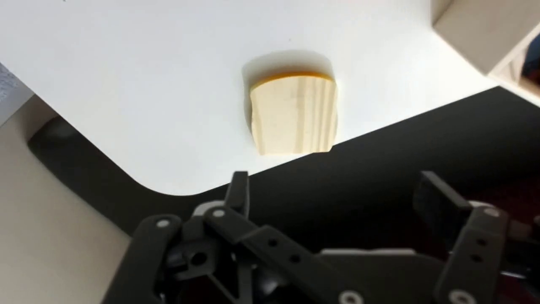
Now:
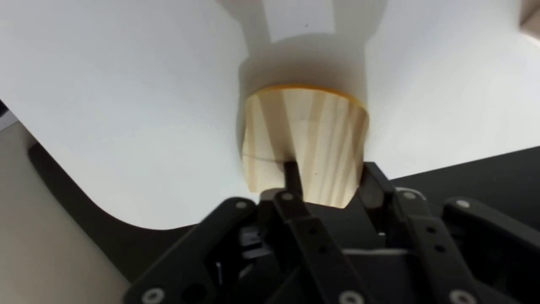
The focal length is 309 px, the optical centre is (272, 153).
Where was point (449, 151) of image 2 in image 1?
[394, 111]
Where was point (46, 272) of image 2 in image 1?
[69, 243]
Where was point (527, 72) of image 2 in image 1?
[440, 55]
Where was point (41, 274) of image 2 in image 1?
[66, 246]
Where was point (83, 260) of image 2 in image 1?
[98, 230]
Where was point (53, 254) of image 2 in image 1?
[72, 228]
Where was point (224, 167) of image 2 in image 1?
[236, 140]
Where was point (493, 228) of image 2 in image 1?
on the gripper
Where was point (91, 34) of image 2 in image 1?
[131, 57]
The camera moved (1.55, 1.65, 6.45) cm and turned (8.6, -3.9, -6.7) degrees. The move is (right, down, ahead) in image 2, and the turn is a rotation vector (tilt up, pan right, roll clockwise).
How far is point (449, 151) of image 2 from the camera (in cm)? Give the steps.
In image 1: (394, 111)
Lens distortion: small
Corrected for the turn = (394, 111) rotated by (-8.6, 3.9, 6.7) degrees = (420, 173)
Disparity in x = 420 - 449 = -29 px
Pixels from centre = 420 - 272 = 148 px
Depth = (focal length * move right - pixels from centre * move ahead) / disparity = (309 * 1.55 - 148 * 6.45) / (-29) = (478.95 - 954.6) / (-29) = -475.65 / (-29) = 16.4 cm
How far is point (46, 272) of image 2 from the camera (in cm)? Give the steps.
In image 1: (69, 243)
Lens distortion: small
Corrected for the turn = (69, 243) rotated by (-8.6, 3.9, 6.7) degrees = (77, 267)
Disparity in x = 77 - 46 = 31 px
Pixels from centre = 77 - 272 = -195 px
Depth = (focal length * move right - pixels from centre * move ahead) / disparity = (309 * 1.55 - (-195) * 6.45) / 31 = (478.95 - (-1257.75)) / 31 = 1736.7 / 31 = 56.0 cm
